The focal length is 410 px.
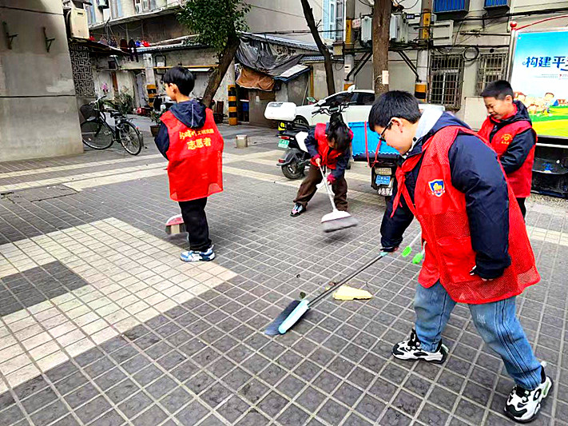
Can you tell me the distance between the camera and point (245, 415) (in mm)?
2107

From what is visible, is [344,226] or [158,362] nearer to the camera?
[158,362]

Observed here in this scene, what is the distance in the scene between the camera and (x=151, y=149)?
426 inches

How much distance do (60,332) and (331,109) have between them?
4.23 metres

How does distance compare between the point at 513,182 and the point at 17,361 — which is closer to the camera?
the point at 17,361

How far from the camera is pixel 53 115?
919 cm

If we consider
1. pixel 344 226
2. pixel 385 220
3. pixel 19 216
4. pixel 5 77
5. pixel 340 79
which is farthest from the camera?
pixel 340 79

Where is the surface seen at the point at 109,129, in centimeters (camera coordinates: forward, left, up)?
(1028, 434, 209)

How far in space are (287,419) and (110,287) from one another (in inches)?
81.8

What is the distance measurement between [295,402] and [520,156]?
2.65 m

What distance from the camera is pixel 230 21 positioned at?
11.3 meters

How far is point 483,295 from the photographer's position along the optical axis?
73.4 inches

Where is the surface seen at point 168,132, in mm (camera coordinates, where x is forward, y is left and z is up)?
(3581, 1009, 704)

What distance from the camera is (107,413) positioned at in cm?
214

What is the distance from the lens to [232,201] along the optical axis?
6.05m

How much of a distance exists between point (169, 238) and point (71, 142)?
21.4 feet

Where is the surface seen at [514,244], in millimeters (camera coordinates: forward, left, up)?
(1849, -1062, -147)

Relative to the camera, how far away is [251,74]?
1594cm

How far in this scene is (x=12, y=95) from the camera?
8.48 m

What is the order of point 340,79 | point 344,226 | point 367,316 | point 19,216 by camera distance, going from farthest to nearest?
1. point 340,79
2. point 19,216
3. point 344,226
4. point 367,316

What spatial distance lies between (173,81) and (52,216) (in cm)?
293

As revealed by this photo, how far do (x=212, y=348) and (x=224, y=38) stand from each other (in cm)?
1077

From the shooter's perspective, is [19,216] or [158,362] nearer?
[158,362]
